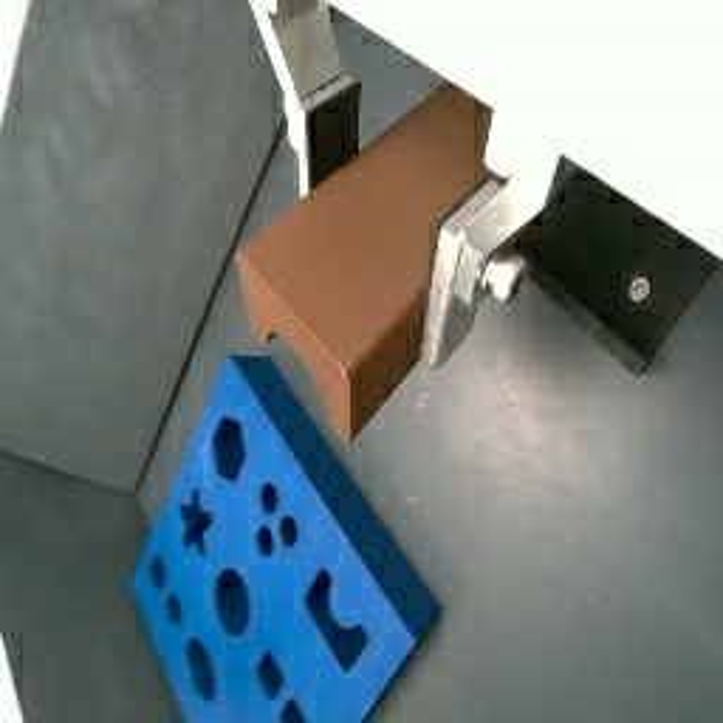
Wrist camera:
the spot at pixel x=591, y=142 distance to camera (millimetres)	68
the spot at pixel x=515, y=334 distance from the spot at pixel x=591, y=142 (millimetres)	245
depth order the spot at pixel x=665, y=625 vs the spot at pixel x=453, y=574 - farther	spot at pixel x=453, y=574
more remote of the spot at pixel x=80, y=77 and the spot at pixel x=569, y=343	spot at pixel x=80, y=77
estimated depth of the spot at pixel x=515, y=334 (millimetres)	301
